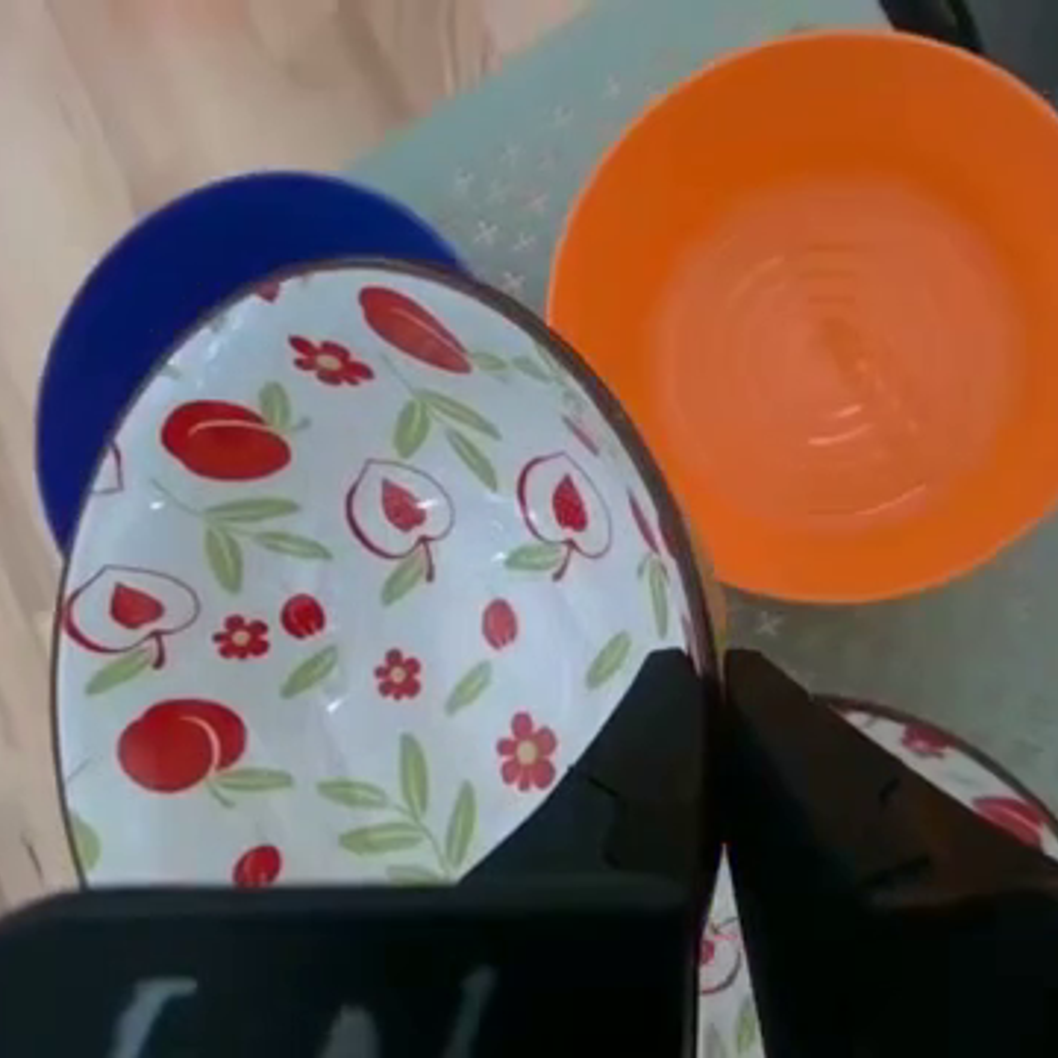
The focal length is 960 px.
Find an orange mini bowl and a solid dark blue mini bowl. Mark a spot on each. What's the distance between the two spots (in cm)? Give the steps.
Orange mini bowl: at (844, 289), depth ≈ 23.3 cm
Solid dark blue mini bowl: at (263, 221), depth ≈ 23.2 cm
Gap across the image ≈ 14.4 cm
Depth gap = 23.3 - 23.2 = 0.1 cm
Straight-line distance = √(gap across the image² + depth gap²) = √(14.4² + 0.1²) = 14.4 cm
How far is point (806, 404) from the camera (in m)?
0.236
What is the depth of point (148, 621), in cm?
14.5
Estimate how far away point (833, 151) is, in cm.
21.7
